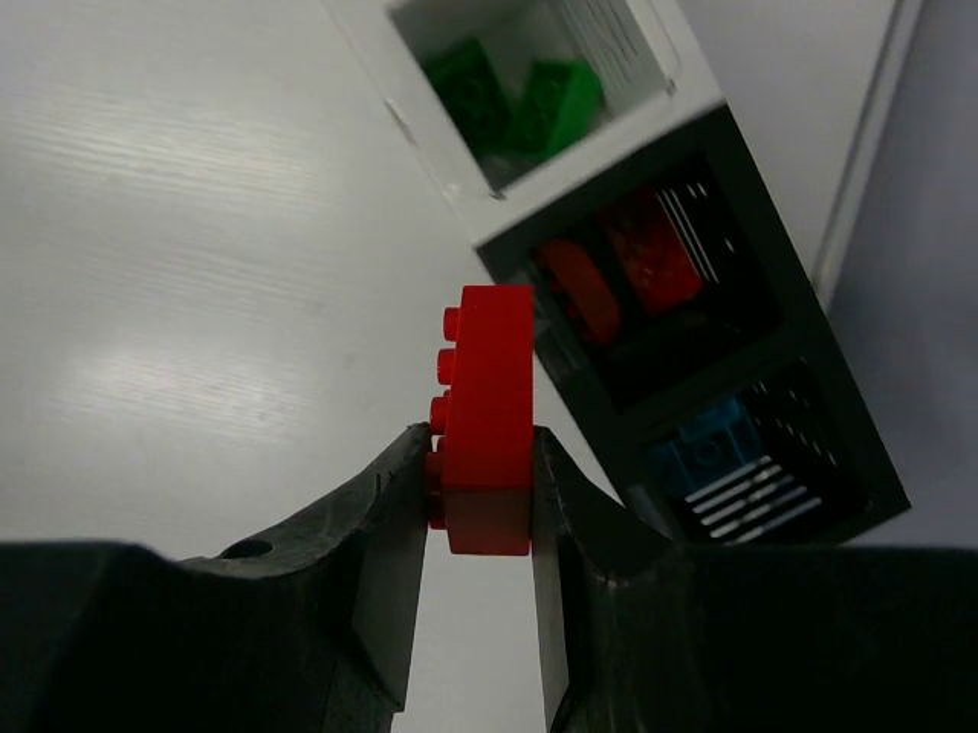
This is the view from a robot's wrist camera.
Input: If the red lego located at (480, 466) and the small green plastic lego brick located at (558, 106) were slid sideways until both sat on one line of sight from the camera, which would block the view of the other, the small green plastic lego brick located at (558, 106) or the red lego located at (480, 466)?
A. the small green plastic lego brick
B. the red lego
Output: B
Input: Adding atmospheric haze in post, where far objects fade toward gray, which of the small green plastic lego brick located at (558, 106) or the red lego located at (480, 466) would keep more of its original color?
A. the red lego
B. the small green plastic lego brick
Output: A
